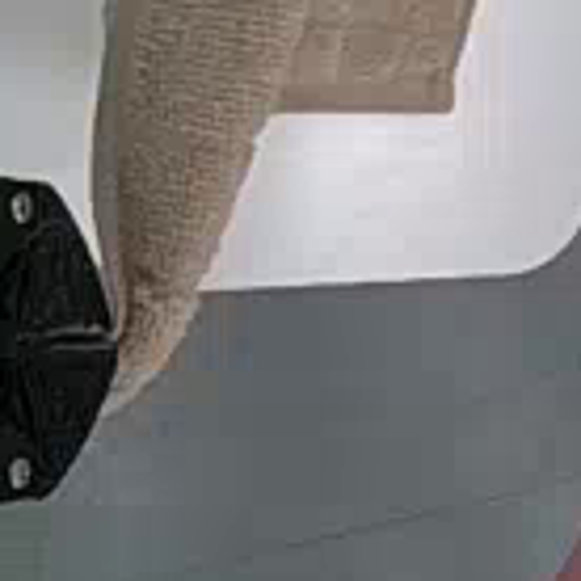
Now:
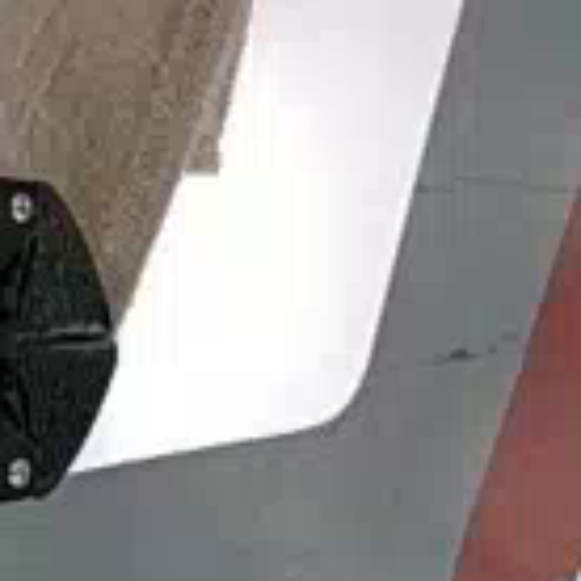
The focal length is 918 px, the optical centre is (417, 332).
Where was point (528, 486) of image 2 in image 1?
out of view
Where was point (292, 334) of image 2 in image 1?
[511, 171]
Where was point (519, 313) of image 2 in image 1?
out of view
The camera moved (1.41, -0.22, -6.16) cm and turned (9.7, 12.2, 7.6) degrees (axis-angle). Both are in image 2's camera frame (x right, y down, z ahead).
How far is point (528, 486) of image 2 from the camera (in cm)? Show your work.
In image 1: out of view, so can't triangulate
Estimated depth ≈ 276.9 cm
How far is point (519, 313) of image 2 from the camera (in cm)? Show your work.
In image 1: out of view, so can't triangulate
Estimated depth ≈ 233.5 cm
